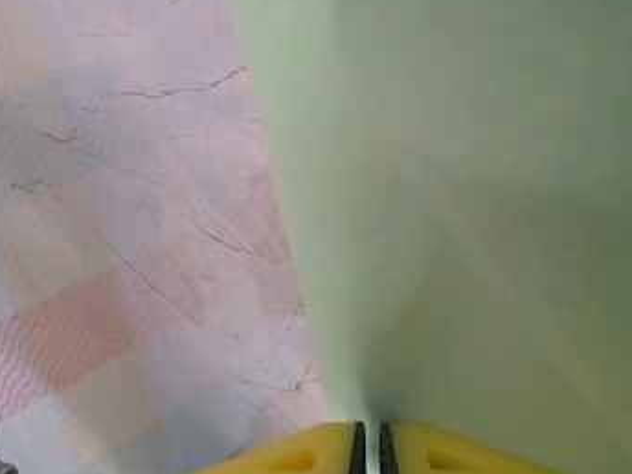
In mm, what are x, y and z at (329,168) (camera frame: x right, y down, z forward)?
(2, -8, 82)

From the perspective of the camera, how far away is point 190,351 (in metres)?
0.140

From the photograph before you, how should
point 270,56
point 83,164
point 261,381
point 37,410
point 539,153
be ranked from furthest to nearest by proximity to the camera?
point 37,410 → point 83,164 → point 261,381 → point 270,56 → point 539,153

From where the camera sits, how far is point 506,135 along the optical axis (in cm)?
6.1

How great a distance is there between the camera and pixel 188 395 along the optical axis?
0.497 ft

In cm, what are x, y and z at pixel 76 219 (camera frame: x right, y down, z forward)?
(-5.1, -0.4, 15.8)

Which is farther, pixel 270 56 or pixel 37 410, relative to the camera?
pixel 37 410

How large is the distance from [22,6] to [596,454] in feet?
0.392

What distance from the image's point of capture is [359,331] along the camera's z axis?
9.2cm

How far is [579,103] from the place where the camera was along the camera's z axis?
0.054 m

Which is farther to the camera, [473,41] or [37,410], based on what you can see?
[37,410]

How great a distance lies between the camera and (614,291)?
5.9cm

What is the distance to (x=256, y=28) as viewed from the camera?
0.081 m

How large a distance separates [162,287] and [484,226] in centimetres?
8.3

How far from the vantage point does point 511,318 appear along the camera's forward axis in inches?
2.75

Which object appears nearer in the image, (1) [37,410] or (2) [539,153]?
(2) [539,153]

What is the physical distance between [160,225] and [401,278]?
5.8 cm

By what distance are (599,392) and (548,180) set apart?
0.068 ft

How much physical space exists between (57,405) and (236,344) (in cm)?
16.0

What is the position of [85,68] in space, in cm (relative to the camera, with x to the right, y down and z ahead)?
(-3.9, -2.8, 12.2)

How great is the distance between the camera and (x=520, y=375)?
7.3cm

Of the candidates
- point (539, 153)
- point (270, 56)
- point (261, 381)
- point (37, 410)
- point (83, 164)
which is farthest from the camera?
point (37, 410)

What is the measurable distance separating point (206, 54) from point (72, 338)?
5.28 inches
